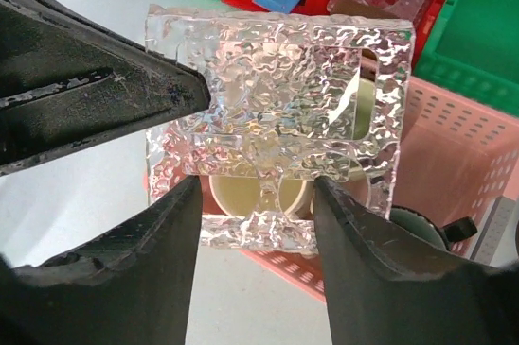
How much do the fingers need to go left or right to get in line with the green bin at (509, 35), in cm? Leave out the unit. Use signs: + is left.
-26.9
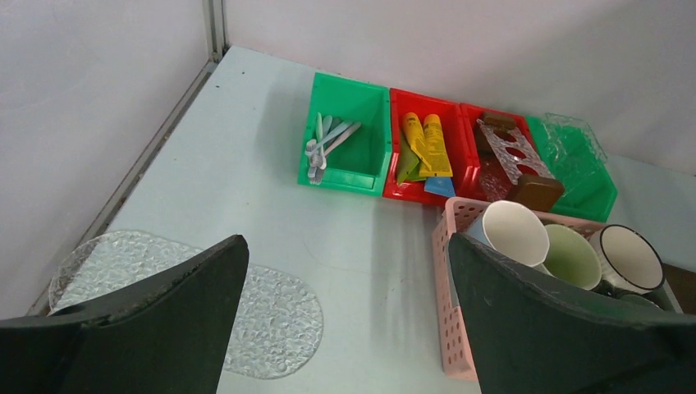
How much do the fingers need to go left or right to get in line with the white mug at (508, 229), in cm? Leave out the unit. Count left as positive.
-19.2
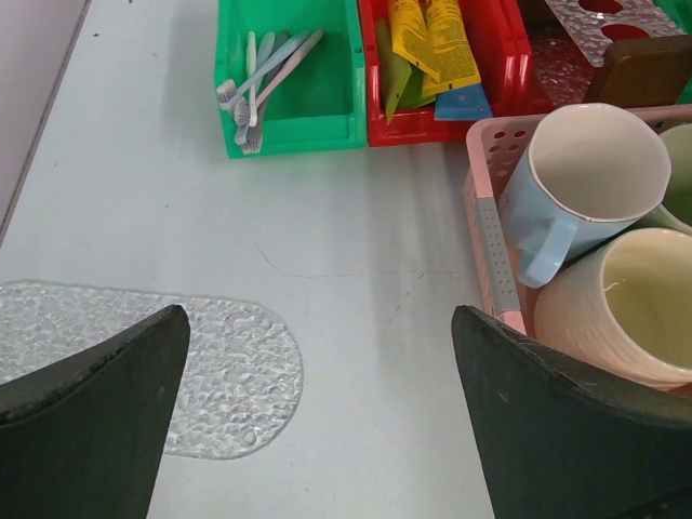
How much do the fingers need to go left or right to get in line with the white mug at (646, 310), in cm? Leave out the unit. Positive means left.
-23.0
